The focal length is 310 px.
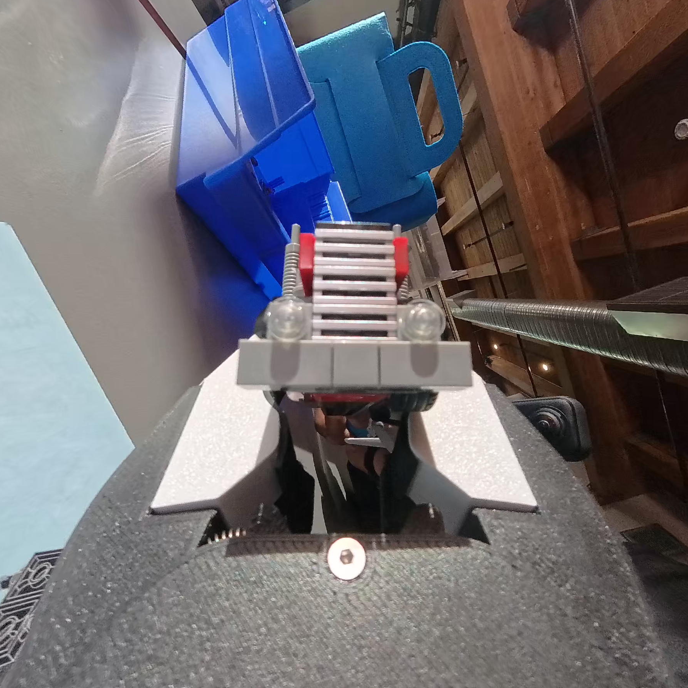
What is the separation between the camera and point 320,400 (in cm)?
10.1

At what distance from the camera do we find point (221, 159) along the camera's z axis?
19.1 centimetres

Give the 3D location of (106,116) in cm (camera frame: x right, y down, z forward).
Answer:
(-12.1, -11.5, 16.1)

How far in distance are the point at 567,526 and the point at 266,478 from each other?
6.0 cm

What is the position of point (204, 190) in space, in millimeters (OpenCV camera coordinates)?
(-89, -97, 199)

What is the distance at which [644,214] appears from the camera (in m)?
2.824

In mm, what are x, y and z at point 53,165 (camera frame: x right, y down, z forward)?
(-109, -67, 119)

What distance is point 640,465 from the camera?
361.8cm

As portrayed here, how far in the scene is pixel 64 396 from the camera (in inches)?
3.62

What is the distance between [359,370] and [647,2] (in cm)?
393.9

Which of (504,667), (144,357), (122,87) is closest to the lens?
(504,667)

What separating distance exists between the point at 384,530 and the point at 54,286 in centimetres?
23.1

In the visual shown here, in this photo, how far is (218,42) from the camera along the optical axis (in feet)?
0.955

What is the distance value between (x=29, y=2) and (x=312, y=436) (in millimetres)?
300

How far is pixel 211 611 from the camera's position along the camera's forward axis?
0.044 m

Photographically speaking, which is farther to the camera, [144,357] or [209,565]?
[144,357]

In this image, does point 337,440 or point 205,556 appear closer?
point 205,556

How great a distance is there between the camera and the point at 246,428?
78mm

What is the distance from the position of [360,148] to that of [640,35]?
302.3 cm

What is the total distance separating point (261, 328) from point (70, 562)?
0.053 meters

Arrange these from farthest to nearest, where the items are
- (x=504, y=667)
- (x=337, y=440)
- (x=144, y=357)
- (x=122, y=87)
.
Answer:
(x=337, y=440) > (x=122, y=87) > (x=144, y=357) > (x=504, y=667)

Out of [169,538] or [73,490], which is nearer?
[169,538]

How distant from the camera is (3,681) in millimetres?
61
